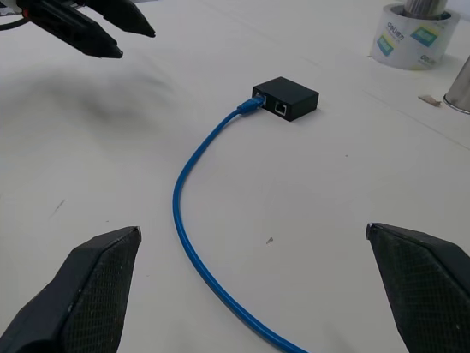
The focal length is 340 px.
How much jaw opening does the small black box require, in centimeters?
=> 6.4
Give me the range from the camera to the small black box. I need it in centimeters.
=> 32.5
